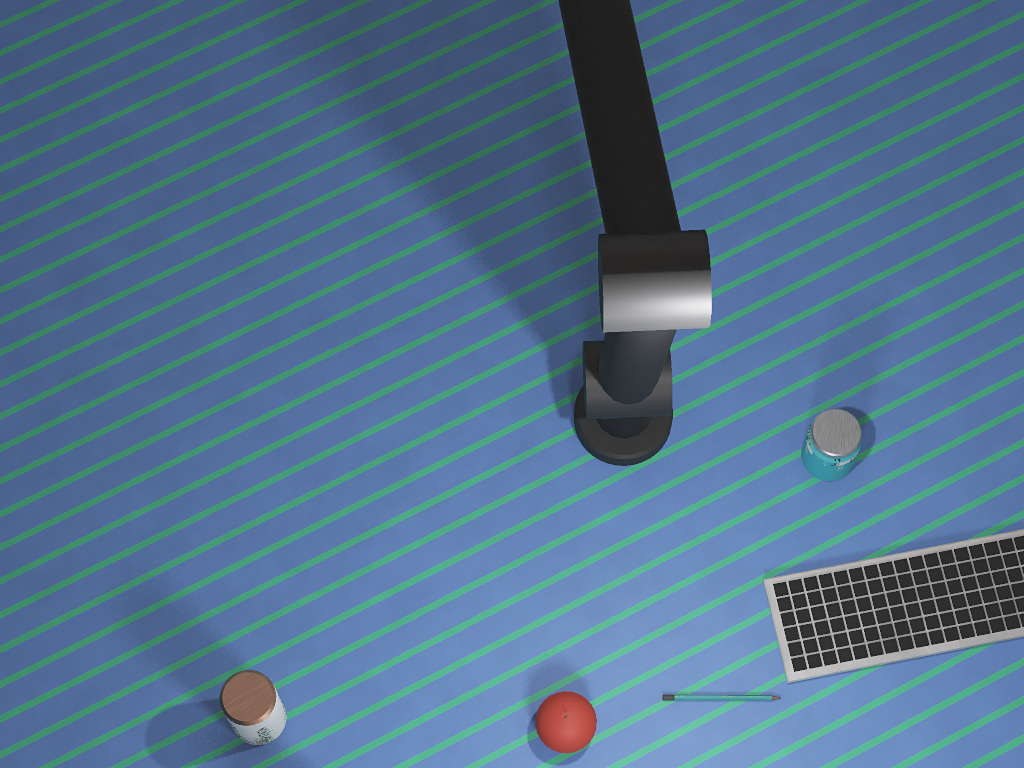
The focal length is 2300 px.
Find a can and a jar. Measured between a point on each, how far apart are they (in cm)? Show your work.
Can: at (253, 707), depth ≈ 266.3 cm
Jar: at (831, 444), depth ≈ 279.1 cm
Offset across the image ≈ 75.0 cm
Depth offset = 279.1 − 266.3 = 12.8 cm
Distance = √(offset across the image² + depth offset²) = √(75.0² + 12.8²) = 76.1 cm
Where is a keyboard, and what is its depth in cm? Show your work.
Location: (899, 606)
Edges: (893, 554), (913, 658)
Apparent span = √((913 − 893)² + (658 − 554)²) = 106 px
True span ≈ 13.1 cm
Depth = focal length × true span / apparent span = 2300 × 13.1 / 106 = 284.2 cm
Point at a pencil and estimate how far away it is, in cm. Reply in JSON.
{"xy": [720, 697], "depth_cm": 277.8}
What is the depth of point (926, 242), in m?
2.988
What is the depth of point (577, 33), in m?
2.337
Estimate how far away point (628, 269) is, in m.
2.163
